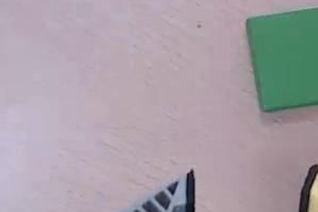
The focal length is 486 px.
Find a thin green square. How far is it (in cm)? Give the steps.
Pixel: (302, 58)
Opposite edges: (294, 11), (309, 105)
Span in pixels = sqrt((309 - 294)**2 + (105 - 11)**2) = 95 px
True span ~ 3.5 cm
Depth = focal length * true span / span in pixels = 486 * 3.5 / 95 = 17.9 cm
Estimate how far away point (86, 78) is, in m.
0.184
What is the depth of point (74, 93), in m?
0.184
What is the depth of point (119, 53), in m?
0.185
